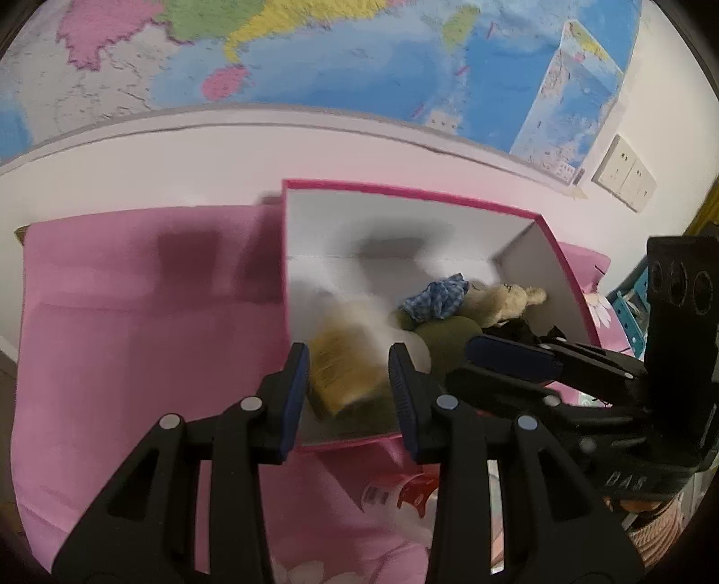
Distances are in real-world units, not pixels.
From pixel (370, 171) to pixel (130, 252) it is twenty-six centimetres.
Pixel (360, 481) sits seventeen centimetres from the camera.
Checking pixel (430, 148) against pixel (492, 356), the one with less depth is pixel (492, 356).
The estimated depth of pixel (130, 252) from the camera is twenty-two centimetres.
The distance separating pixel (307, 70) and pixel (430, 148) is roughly thirteen centimetres.
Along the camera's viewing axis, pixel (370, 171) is twenty-four centimetres out.
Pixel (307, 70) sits sixteen centimetres from the camera.
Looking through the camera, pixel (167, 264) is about twenty-three centimetres away.
